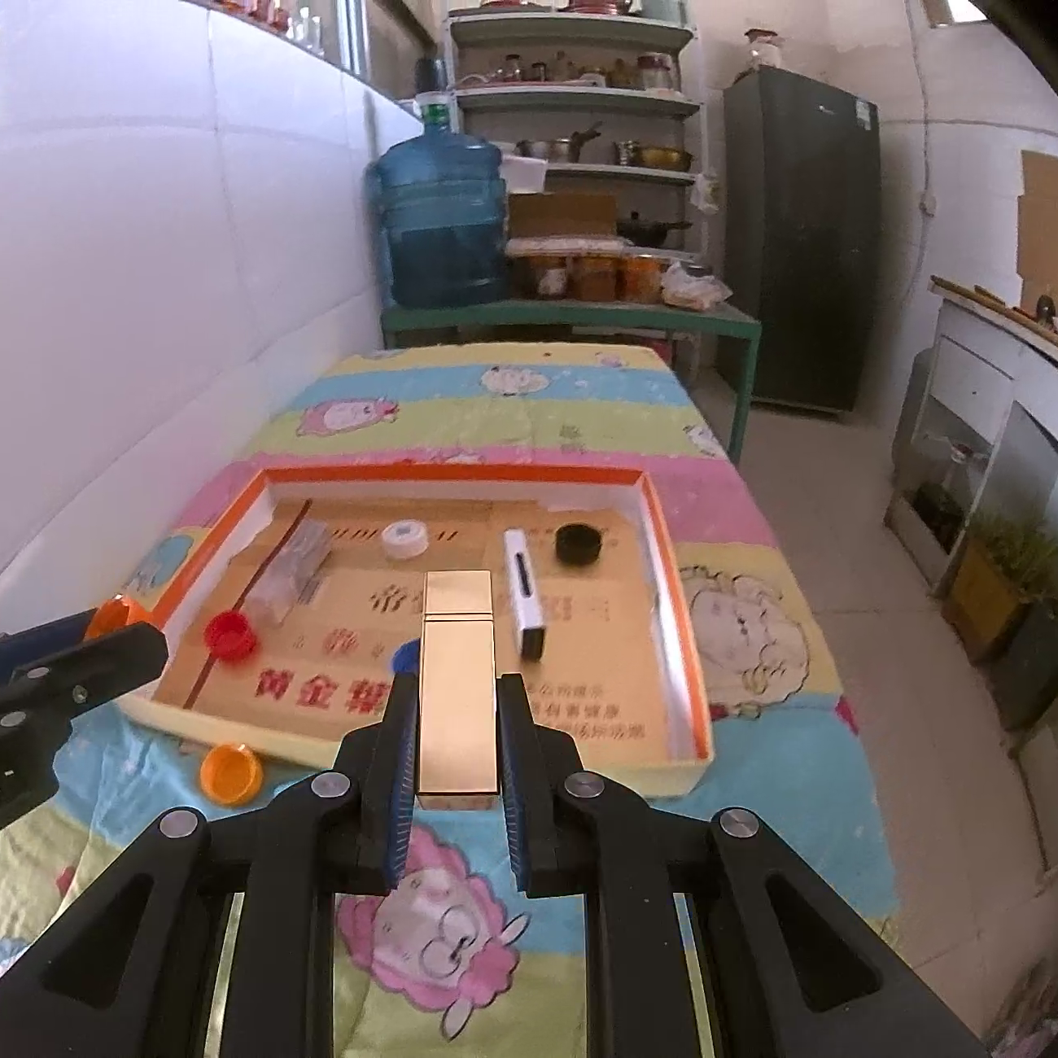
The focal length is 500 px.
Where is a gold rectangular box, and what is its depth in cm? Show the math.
Pixel: (457, 692)
Opposite edges: (419, 684), (496, 684)
Apparent size = 496 - 419 = 77 px
Physical size ~ 1.8 cm
Distance from the camera = focal length * physical size / apparent size = 500 * 1.8 / 77 = 11.7 cm
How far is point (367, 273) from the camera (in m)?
0.87
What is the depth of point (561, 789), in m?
0.07
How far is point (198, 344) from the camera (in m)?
0.43
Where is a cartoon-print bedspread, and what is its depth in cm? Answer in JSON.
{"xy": [553, 399], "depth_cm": 53.5}
